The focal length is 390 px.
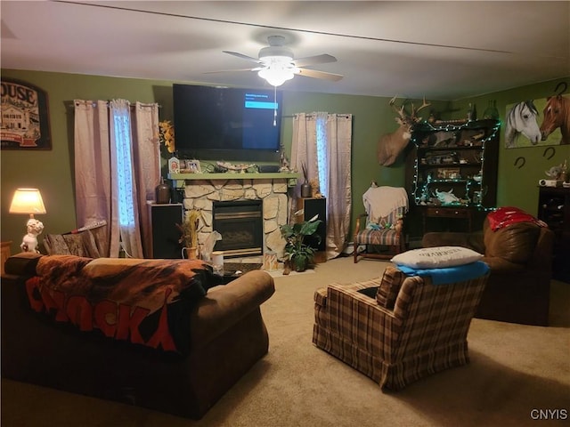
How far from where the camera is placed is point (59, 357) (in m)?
2.23

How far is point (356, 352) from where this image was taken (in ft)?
8.26

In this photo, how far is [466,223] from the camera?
5875mm

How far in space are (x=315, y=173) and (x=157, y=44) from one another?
9.08ft

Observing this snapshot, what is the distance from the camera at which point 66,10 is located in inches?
102

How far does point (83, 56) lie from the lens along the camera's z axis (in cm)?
371

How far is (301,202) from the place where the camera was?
5242mm

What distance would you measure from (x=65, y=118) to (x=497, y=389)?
4893mm

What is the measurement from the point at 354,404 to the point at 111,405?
135 cm

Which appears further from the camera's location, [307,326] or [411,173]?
[411,173]

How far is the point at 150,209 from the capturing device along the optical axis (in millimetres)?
4484

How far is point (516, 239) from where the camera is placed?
3.11 m

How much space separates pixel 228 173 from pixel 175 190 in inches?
27.5

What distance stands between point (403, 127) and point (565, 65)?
1.97 m

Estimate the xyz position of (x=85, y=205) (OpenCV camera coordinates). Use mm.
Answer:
(-2339, -99, 4555)

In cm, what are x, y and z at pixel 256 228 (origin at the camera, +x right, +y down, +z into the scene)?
(-37, 20, 517)

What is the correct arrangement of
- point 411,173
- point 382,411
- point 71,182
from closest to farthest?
point 382,411 → point 71,182 → point 411,173

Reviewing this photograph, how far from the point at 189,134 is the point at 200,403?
341 centimetres

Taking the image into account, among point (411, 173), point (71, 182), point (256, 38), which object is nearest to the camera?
point (256, 38)

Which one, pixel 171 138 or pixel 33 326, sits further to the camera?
pixel 171 138

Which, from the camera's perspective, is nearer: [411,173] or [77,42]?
[77,42]

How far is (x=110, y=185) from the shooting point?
15.0 feet

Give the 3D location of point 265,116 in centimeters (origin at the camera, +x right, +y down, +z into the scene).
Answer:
(-25, -127, 506)
